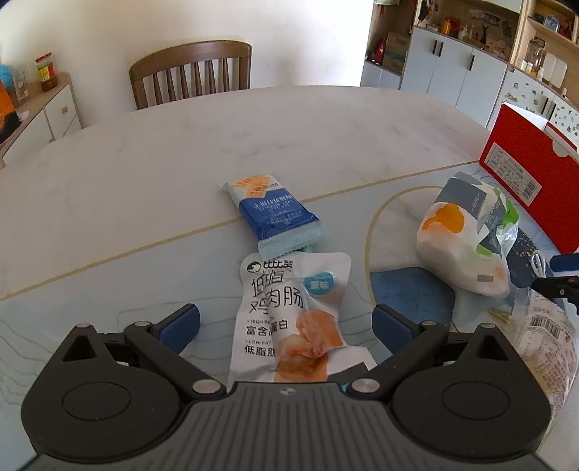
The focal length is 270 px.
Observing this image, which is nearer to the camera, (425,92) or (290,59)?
(290,59)

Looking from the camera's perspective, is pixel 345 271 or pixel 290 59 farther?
pixel 290 59

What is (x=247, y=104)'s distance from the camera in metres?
0.367

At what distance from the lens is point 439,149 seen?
33.3 cm

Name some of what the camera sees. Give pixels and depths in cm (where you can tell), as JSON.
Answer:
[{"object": "red box", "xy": [525, 181]}, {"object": "table", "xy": [152, 152], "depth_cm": 27.0}]

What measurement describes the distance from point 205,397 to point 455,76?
247.4cm

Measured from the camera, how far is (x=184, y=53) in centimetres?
71.0

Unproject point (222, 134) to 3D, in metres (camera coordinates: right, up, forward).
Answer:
(-0.077, 0.128, 0.299)

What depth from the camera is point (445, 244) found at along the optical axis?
0.166m

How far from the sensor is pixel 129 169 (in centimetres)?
24.8

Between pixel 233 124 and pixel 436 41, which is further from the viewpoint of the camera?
pixel 436 41

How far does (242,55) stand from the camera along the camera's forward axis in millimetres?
808

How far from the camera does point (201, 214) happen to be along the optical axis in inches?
8.31

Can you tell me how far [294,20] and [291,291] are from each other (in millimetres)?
1133

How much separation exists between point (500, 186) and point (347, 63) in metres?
1.078

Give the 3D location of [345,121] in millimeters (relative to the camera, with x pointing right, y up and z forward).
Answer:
(82, 171, 350)

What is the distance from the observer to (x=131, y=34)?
0.610m

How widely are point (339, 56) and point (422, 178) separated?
3.538 feet
